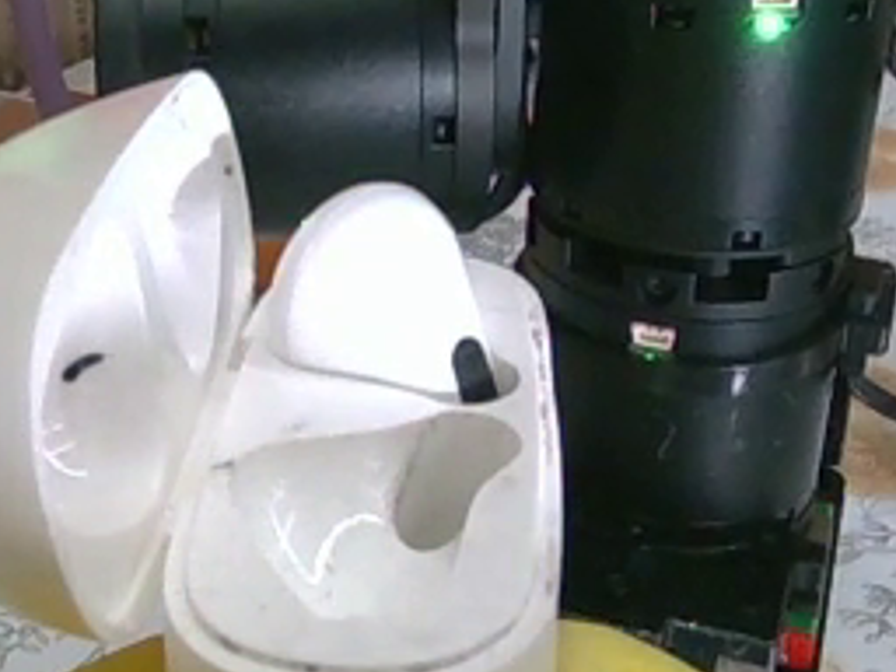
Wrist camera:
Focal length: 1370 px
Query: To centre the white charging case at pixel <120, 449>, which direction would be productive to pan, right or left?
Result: Left.
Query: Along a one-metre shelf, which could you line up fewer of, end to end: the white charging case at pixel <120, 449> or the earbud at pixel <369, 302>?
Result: The white charging case.
